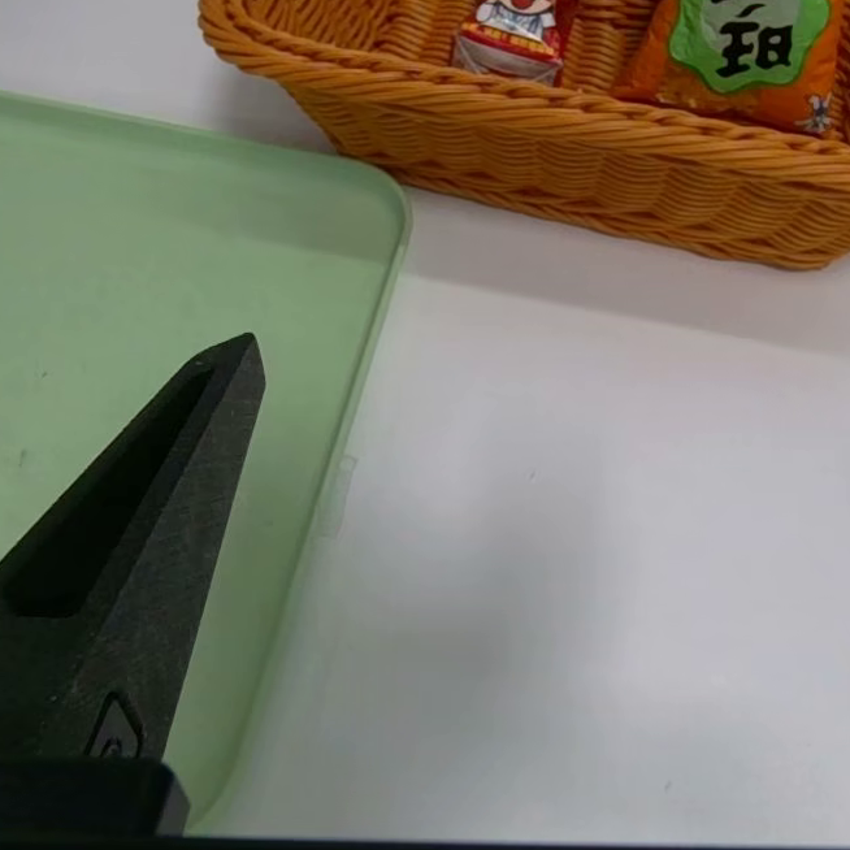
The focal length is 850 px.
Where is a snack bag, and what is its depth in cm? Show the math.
Position in the image: (736, 57)
Opposite edges: (658, 6), (840, 30)
Size in the image = √((840 - 658)² + (30 - 6)²) = 184 px
Actual size ≈ 7.5 cm
Depth = focal length × actual size / size in the image = 850 × 7.5 / 184 = 34.6 cm
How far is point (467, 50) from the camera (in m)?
0.35
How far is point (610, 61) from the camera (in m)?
0.41
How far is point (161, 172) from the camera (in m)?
0.36
